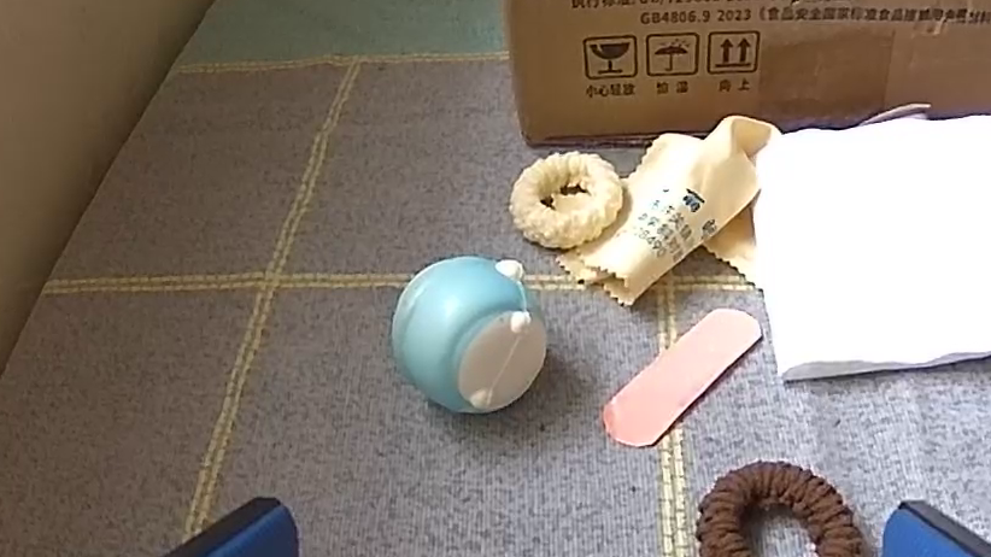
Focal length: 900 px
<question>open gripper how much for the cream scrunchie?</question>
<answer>~0.042 metres</answer>
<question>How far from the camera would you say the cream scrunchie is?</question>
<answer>~0.346 metres</answer>
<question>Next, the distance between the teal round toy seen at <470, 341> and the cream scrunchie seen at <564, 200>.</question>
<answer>~0.108 metres</answer>
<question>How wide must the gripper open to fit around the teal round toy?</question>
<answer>~0.045 metres</answer>
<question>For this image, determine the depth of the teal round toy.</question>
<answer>~0.253 metres</answer>
